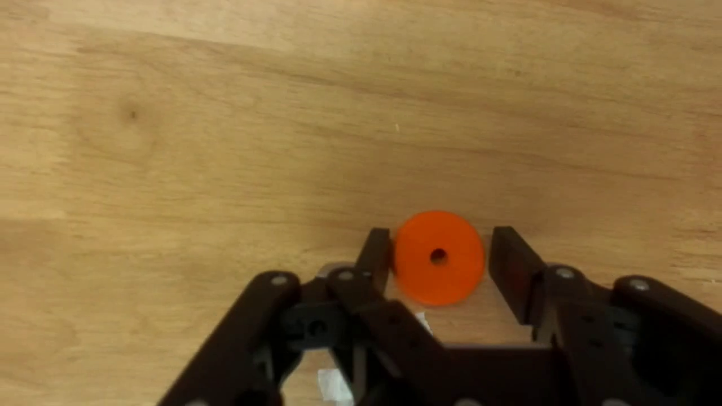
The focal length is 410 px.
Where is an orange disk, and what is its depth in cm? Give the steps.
Pixel: (437, 246)
Edges: (439, 211), (439, 304)
Size in pixels = 304 - 211 = 93 px
Physical size ≈ 3.7 cm
Depth = focal length * physical size / size in pixels = 410 * 3.7 / 93 = 16.3 cm
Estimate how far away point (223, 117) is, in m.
0.164
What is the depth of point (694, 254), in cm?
17.9
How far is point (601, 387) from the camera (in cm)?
7.4
